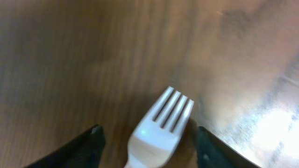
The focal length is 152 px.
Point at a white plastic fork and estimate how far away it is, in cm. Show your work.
Location: (160, 123)
Edges: (139, 122), (178, 144)
Span in the image = √((178 − 139)² + (144 − 122)²) = 45 px
Actual span ≈ 2.9 cm
Depth = focal length × actual span / span in the image = 152 × 2.9 / 45 = 9.8 cm
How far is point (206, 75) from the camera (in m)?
0.10
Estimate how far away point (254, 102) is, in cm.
9.2
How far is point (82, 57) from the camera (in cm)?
10.8
